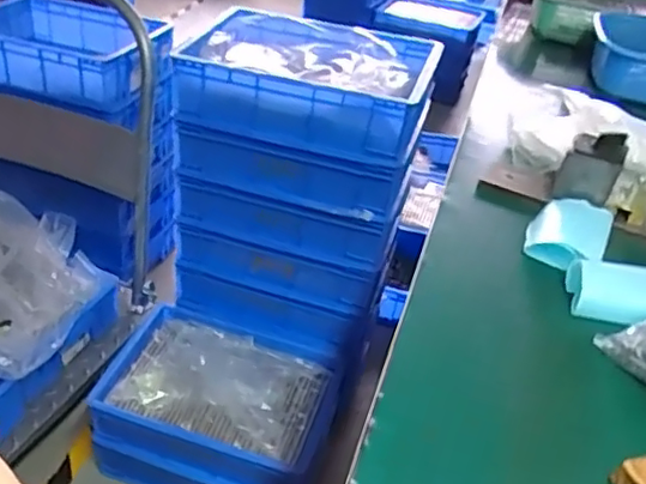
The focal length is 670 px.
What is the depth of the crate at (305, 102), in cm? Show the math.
Edge pixels: (172, 59), (427, 108)
Actual span ≈ 45.2 cm
Span in pixels = √((427 - 172)² + (108 - 59)²) = 260 px
Depth = focal length × actual span / span in pixels = 670 × 45.2 / 260 = 116.5 cm
